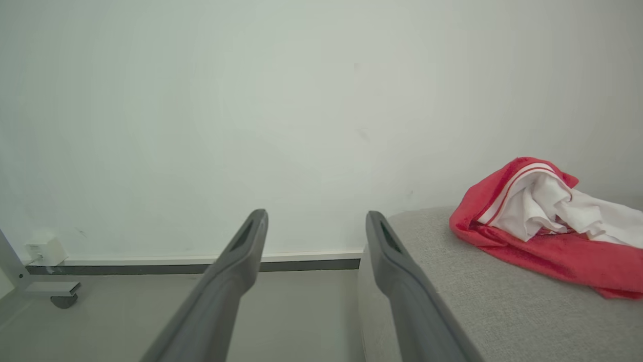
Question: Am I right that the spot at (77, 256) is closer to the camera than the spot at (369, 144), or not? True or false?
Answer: False.

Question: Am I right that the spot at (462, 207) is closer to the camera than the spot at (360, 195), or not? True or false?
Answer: True.

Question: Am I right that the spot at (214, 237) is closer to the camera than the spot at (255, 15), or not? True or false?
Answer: False.

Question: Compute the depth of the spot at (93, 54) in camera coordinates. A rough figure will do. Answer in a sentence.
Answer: The spot at (93, 54) appears at a camera distance of 58 centimetres.

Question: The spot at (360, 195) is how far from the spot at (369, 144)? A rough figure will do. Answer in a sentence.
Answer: The spot at (369, 144) and the spot at (360, 195) sit about 14 centimetres from each other.

